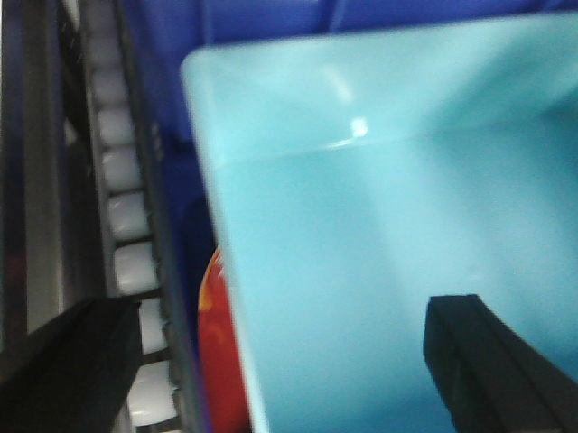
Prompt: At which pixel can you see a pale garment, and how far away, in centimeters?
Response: Pale garment not visible

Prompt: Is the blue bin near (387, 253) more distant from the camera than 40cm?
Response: No

